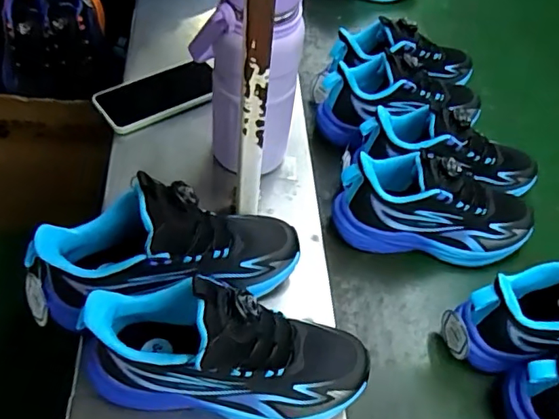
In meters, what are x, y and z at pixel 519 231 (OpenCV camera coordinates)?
(0.277, 0.025, 0.595)

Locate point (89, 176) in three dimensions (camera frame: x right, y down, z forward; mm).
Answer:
(-383, -66, 1102)

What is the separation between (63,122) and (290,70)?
0.662m

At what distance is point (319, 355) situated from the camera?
44.5 centimetres

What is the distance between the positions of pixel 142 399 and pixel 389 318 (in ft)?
0.857

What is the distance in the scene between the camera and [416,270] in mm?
620

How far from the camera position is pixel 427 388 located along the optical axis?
50.8 cm

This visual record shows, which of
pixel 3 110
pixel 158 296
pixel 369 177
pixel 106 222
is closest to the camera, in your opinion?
pixel 158 296

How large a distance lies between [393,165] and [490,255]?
0.506 feet

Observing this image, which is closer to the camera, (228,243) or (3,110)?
(228,243)

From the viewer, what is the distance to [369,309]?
1.868ft

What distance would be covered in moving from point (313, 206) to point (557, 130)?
0.413 metres

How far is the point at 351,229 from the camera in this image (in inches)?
23.10

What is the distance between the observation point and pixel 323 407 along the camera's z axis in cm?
43.7

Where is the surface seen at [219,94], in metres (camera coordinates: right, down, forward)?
(-0.062, -0.120, 0.564)

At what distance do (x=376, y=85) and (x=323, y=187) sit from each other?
155 millimetres

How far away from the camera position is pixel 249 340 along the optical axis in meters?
0.388

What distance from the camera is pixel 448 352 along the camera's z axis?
530mm

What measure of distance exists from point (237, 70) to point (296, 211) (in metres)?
0.178

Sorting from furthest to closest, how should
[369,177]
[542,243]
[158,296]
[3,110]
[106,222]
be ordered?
[3,110], [542,243], [369,177], [106,222], [158,296]

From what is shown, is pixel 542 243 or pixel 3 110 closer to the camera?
pixel 542 243

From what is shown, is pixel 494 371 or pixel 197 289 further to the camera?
pixel 494 371

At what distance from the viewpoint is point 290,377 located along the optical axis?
429 millimetres
